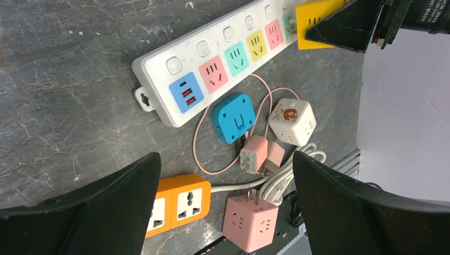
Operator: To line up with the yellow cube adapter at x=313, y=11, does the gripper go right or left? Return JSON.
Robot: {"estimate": "right"}
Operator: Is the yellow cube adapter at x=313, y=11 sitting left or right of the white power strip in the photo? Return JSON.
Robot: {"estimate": "right"}
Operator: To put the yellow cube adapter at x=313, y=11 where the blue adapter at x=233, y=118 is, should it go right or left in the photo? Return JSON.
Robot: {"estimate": "left"}
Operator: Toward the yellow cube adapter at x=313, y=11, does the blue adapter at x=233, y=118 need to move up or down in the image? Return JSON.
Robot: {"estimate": "up"}
